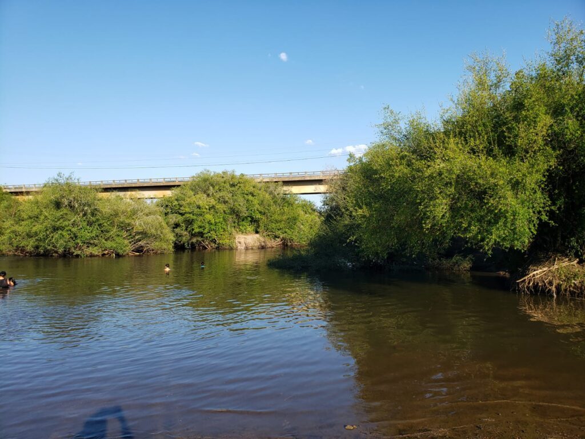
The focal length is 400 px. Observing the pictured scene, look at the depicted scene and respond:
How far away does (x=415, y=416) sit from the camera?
860 centimetres

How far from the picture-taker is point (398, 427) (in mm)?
8102

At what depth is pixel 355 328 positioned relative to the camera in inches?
645

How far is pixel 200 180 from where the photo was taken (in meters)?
75.9

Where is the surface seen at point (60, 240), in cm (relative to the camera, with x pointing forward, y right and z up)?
(5175, -2988, -276)

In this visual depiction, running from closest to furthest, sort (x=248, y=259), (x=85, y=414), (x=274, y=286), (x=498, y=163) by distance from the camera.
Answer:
(x=85, y=414)
(x=498, y=163)
(x=274, y=286)
(x=248, y=259)

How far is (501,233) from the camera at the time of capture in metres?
18.3

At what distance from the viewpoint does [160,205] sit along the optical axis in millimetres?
71875

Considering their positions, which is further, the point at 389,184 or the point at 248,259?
the point at 248,259

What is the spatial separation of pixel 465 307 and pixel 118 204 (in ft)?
164

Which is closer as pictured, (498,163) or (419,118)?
(498,163)

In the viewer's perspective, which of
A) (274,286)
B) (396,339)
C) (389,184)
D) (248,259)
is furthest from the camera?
(248,259)

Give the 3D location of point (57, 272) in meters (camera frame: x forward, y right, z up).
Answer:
(36.81, -21.52, -4.90)

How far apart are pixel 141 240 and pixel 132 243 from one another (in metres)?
1.43

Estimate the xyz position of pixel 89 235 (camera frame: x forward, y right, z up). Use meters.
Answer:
(53.38, -27.02, -2.17)

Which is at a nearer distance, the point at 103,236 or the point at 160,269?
the point at 160,269

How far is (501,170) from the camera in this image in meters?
17.9

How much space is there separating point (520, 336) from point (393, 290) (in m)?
10.5

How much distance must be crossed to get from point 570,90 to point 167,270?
32.4 m

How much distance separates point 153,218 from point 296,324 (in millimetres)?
47066

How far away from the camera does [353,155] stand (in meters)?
37.3

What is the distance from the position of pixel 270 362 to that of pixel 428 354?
5094 millimetres

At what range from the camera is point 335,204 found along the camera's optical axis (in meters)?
41.9
